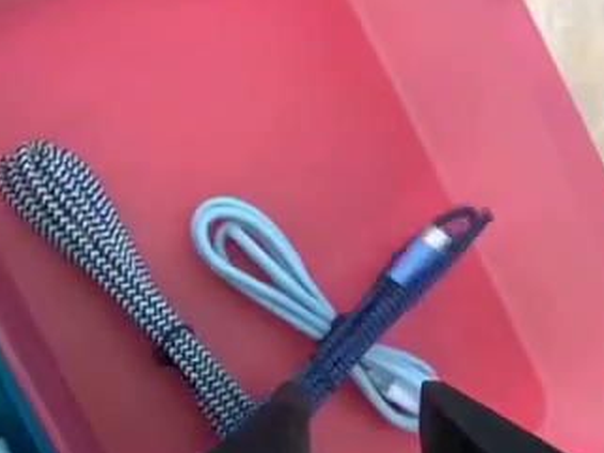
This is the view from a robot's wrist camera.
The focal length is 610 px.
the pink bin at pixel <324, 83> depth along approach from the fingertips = 15.9 centimetres
